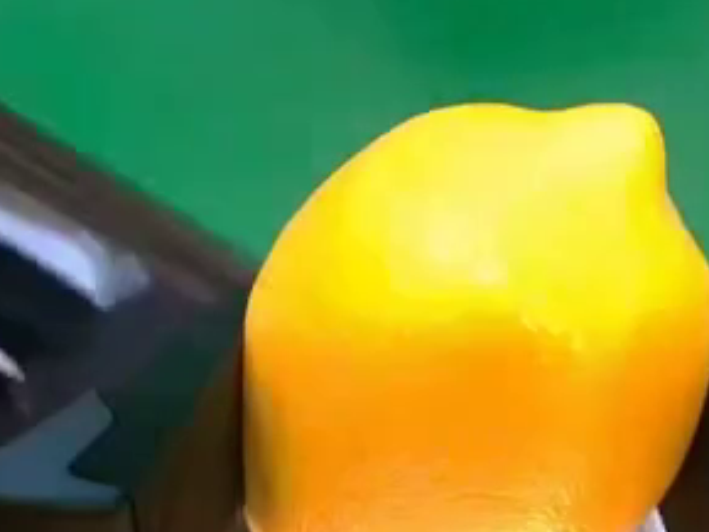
Q: how far away is the spot at (177, 33) from the camera in this shot
A: 16.6 centimeters
Q: distance camera the yellow lemon near (479, 349)
A: 7.3 centimeters
Q: Camera distance of the spot at (77, 67)?
A: 17.7 centimeters
